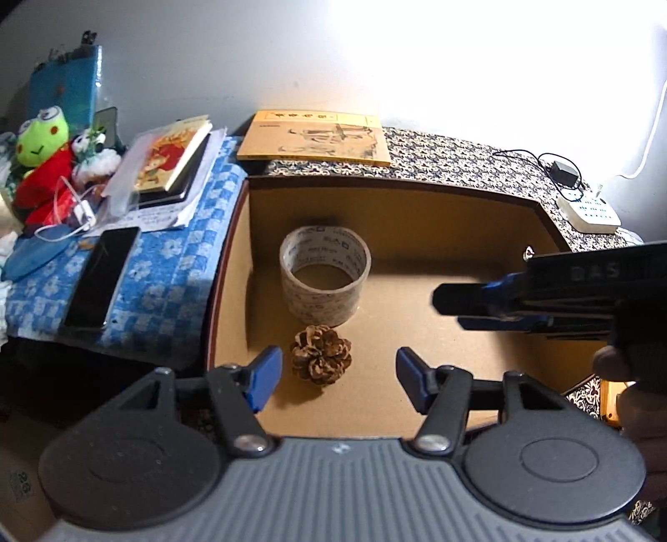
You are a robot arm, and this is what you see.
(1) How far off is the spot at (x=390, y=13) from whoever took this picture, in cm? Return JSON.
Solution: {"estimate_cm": 39.4}
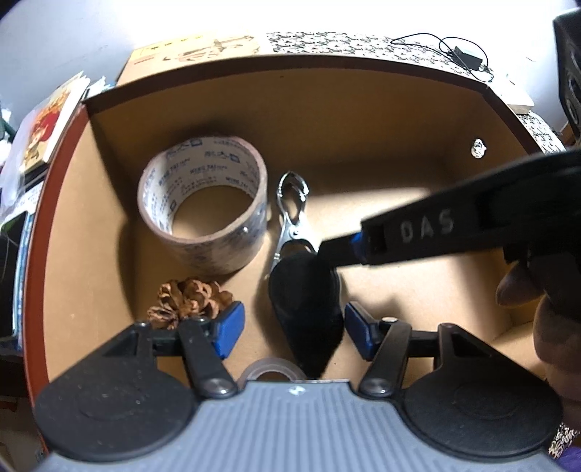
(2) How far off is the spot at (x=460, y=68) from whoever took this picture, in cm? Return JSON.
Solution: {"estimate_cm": 39.7}
